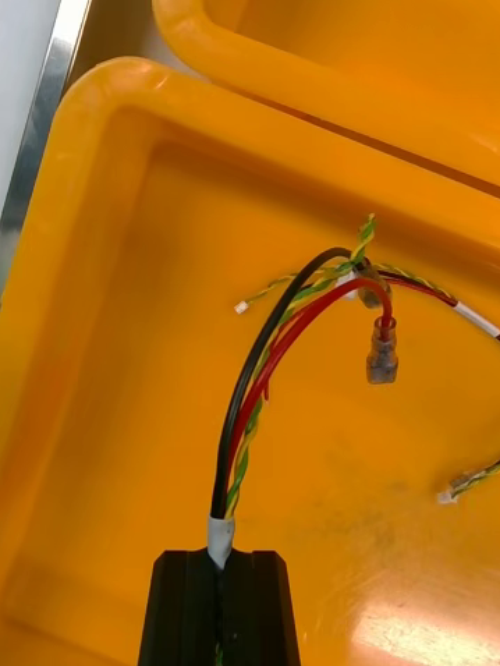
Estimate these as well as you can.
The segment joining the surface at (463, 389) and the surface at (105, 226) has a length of 175 millimeters.
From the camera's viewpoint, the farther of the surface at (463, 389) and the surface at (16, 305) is the surface at (463, 389).
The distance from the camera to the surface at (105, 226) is 218 millimeters.
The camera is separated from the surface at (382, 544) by 278 millimeters.
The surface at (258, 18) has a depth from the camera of 221 millimeters.
